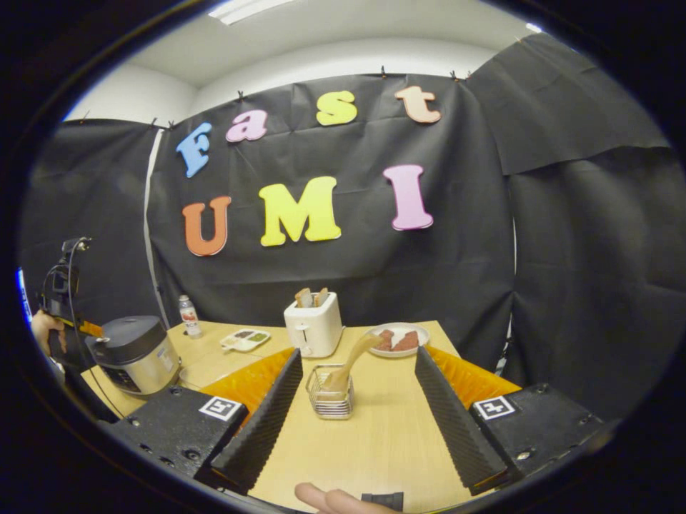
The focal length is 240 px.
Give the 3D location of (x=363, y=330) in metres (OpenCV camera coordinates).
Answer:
(0.071, 0.299, 0.777)

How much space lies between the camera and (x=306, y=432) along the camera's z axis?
287 millimetres

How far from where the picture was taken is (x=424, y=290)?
0.888m

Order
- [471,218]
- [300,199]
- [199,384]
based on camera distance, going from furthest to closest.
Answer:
[300,199], [471,218], [199,384]

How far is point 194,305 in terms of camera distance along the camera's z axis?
981 millimetres

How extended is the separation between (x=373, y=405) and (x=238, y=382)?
15.55 inches

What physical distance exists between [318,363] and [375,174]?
0.839 m

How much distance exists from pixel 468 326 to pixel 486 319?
4.02 inches

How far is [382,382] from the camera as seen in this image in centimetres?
44.8

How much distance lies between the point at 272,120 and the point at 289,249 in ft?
2.569

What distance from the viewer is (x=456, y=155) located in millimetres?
840

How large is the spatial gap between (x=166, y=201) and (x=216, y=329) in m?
0.859

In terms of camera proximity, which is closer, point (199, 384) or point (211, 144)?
point (199, 384)

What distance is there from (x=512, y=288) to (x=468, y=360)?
0.462 meters

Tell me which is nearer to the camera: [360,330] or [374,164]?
[360,330]

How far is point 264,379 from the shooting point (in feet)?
0.336

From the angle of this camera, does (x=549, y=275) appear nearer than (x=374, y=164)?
Yes

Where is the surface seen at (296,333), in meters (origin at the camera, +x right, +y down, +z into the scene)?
(-0.132, 0.238, 0.595)

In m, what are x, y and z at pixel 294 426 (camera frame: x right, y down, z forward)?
(-0.098, 0.355, 0.305)

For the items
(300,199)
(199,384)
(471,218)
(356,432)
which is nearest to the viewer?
(356,432)

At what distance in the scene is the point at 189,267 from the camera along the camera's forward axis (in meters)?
0.976

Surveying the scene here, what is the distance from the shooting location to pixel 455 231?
2.818 feet

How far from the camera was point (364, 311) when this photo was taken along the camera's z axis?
0.923 m
